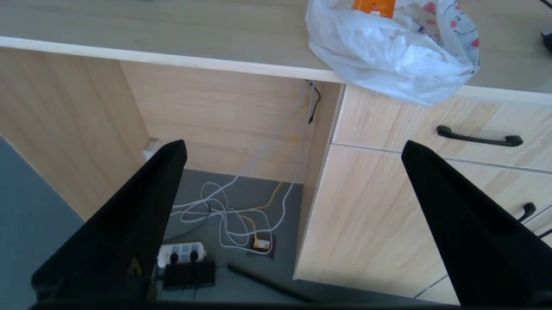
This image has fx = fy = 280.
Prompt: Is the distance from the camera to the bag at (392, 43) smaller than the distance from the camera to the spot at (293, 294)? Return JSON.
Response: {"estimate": true}

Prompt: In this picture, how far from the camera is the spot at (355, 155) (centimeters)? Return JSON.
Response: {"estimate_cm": 52.5}

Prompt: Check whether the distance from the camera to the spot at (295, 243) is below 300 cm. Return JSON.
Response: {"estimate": true}

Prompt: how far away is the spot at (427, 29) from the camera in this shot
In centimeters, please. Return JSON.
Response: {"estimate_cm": 45.6}

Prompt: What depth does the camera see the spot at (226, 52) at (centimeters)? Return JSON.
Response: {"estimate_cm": 42.8}

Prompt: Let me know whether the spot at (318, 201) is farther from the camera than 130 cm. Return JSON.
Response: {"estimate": false}

